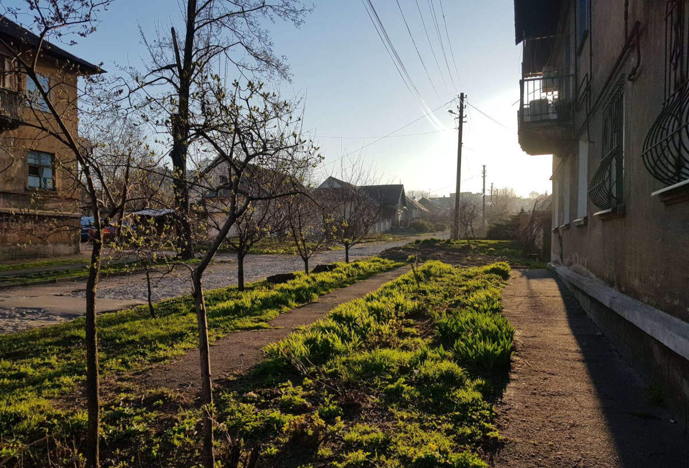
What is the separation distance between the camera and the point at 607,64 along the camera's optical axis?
5.73 meters

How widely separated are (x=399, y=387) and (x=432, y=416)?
0.52 meters

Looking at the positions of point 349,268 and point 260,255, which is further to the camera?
point 260,255

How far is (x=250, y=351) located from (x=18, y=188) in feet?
57.7

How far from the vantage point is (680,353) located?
8.77 feet

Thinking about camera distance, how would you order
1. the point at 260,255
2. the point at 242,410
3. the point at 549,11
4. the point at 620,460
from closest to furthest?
1. the point at 620,460
2. the point at 242,410
3. the point at 549,11
4. the point at 260,255

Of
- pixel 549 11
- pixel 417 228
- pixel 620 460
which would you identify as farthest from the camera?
pixel 417 228

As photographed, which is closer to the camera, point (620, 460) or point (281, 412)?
point (620, 460)

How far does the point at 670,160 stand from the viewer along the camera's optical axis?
10.5 feet

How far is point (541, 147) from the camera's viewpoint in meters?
10.5

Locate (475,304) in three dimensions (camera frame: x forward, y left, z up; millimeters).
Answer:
(6473, -1986, -1065)

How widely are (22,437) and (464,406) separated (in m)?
3.20

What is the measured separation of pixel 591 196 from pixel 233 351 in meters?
5.36

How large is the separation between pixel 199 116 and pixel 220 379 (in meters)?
2.51

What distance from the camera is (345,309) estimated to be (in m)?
6.12

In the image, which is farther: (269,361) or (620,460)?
(269,361)

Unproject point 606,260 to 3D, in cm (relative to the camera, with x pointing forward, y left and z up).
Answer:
(547, -335, -34)

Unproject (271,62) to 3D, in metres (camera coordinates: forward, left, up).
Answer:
(15.68, 2.68, 6.30)

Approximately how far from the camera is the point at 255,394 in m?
3.62

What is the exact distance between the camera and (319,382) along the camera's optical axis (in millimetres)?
3854

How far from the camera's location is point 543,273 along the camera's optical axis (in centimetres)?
1209

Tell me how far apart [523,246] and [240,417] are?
68.5 ft

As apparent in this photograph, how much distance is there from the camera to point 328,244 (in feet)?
40.5
